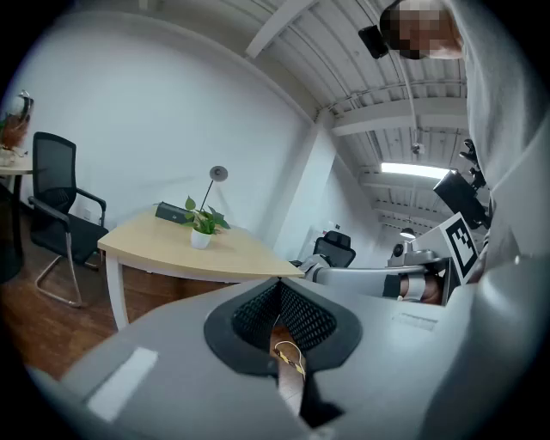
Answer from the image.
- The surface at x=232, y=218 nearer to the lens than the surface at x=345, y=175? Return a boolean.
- True
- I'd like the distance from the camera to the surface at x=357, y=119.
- 1.34 metres.
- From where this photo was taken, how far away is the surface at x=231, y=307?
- 0.07 metres.
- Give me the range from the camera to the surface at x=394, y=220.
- 4.03 metres.
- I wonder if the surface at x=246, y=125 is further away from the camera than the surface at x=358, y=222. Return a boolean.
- False
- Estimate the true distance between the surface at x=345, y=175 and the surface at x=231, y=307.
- 3.03 metres.
